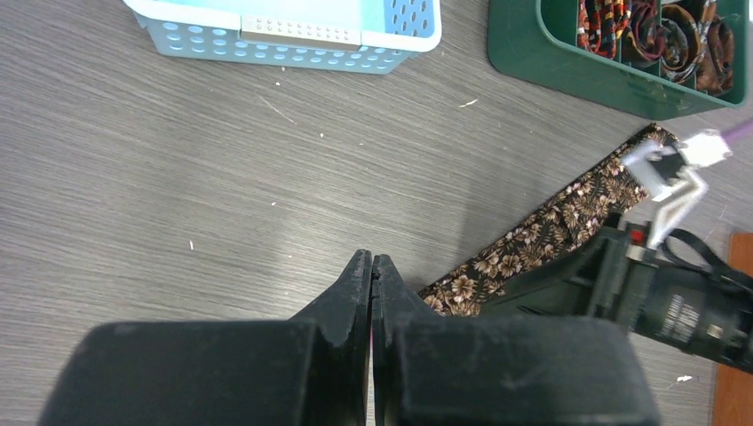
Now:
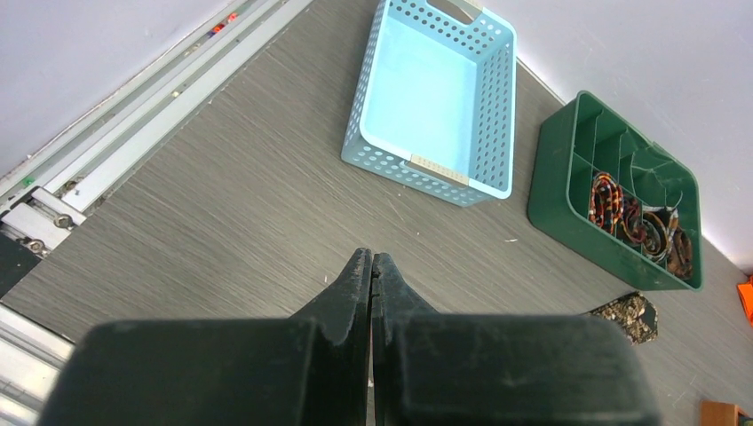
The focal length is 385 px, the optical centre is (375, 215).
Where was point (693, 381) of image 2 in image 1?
[722, 214]
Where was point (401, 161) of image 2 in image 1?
[236, 34]
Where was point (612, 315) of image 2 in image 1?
[619, 167]
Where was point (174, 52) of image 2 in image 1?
out of view
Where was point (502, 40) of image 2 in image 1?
out of view
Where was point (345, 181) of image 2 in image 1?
[181, 87]
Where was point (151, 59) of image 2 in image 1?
out of view
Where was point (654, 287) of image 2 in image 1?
[678, 114]
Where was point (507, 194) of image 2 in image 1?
[435, 42]
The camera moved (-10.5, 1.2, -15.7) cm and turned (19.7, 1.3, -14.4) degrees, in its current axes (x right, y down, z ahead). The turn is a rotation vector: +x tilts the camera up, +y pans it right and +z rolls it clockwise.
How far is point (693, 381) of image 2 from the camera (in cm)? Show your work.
Match in image 1: (722, 214)
Lens distortion: small
Corrected for the turn = (722, 214) rotated by (-19.7, -1.3, 14.4) degrees = (712, 445)
Shift in y = 445 - 381 = 64 px
Pixels from centre = 445 - 215 = 230 px
Depth = (focal length * move down - pixels from centre * move ahead) / shift = (385 * 1.2 - 230 * (-15.7)) / 64 = (462 - (-3611)) / 64 = 4073 / 64 = 63.6 cm
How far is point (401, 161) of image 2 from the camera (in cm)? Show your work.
Match in image 1: (236, 34)
Lens distortion: small
Corrected for the turn = (236, 34) rotated by (-19.7, -1.3, 14.4) degrees = (270, 150)
Shift in x = 270 - 401 = -131 px
Pixels from centre = 270 - 375 = -105 px
Depth = (focal length * move right - pixels from centre * move ahead) / shift = (385 * (-10.5) - (-105) * (-15.7)) / (-131) = (-4042.5 - 1648.5) / (-131) = -5691 / (-131) = 43.4 cm
